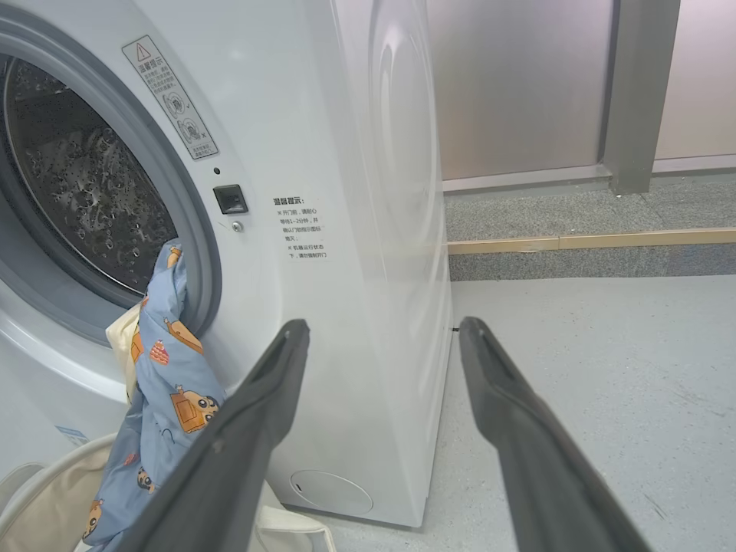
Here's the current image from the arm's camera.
Query: camera to the spot at (366, 486) distance pls
Result: 451 mm
Query: Of the spot at (667, 39) and the spot at (213, 337), which one is farther from the camera?
Result: the spot at (667, 39)
Query: For this image, determine the depth of the spot at (494, 407).
Result: 82 mm
